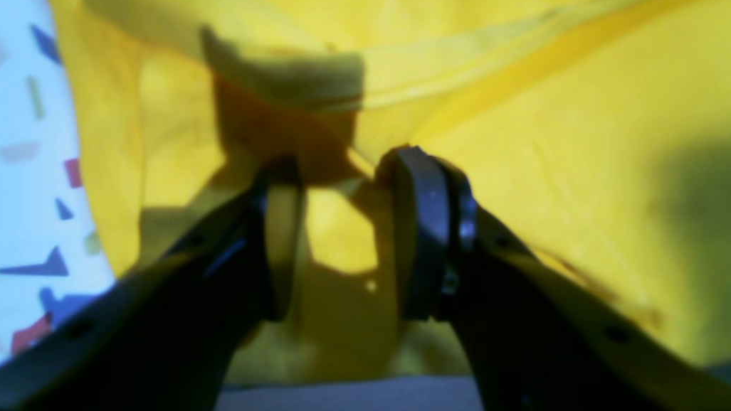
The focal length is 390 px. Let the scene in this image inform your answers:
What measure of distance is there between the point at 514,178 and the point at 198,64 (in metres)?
0.102

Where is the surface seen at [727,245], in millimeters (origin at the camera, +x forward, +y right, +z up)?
(128, 119, -13)

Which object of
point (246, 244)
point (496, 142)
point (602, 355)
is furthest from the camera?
point (496, 142)

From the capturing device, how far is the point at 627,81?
0.126 meters

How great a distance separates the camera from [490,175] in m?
0.120

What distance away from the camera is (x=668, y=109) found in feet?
0.414

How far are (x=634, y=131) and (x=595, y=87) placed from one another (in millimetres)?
20

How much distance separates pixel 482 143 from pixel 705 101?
7.4 centimetres

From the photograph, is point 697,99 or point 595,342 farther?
point 697,99

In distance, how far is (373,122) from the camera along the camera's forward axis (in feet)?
0.381

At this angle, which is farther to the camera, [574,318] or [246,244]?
[246,244]

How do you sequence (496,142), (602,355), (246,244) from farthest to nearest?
(496,142), (246,244), (602,355)

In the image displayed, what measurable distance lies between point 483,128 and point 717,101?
76 millimetres

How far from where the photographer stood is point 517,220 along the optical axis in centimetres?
12.0

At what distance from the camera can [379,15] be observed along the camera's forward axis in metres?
0.122

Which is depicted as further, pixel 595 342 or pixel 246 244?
pixel 246 244

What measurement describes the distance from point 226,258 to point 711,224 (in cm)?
15.1

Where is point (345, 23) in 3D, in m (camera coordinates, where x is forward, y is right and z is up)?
(0.121, -0.006, 0.057)

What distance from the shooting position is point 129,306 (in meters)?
0.062

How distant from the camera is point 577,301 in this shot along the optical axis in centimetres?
6.6

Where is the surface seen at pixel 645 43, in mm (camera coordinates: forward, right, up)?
(124, 89, 52)

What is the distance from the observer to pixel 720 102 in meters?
0.124

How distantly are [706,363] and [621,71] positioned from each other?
99mm
